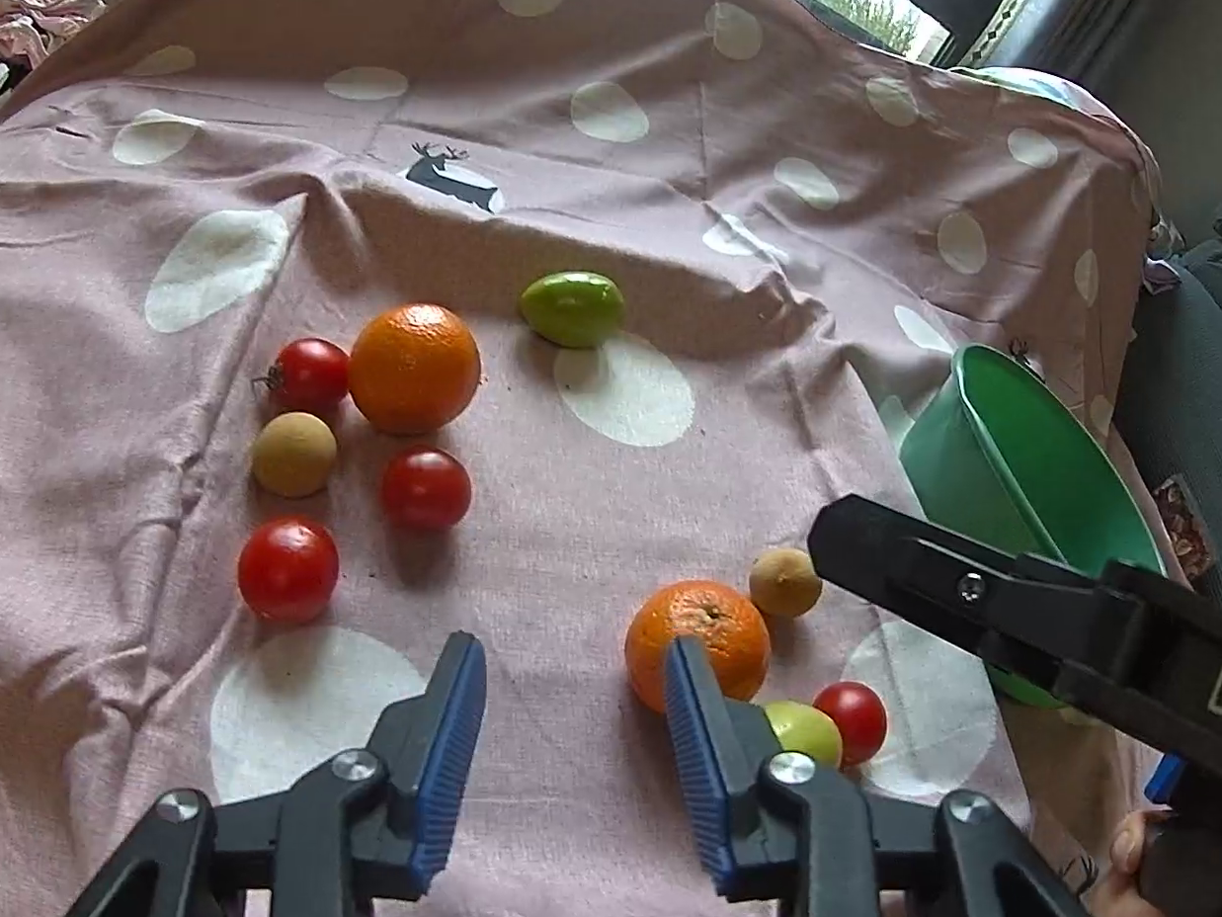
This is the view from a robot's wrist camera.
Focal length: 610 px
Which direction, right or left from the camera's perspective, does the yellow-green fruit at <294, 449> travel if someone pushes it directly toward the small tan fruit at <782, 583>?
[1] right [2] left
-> 1
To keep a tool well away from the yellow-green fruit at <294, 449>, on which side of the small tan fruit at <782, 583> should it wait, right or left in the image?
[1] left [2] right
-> 2
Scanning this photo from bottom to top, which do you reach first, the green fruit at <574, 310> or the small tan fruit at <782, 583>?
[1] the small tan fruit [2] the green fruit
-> 1
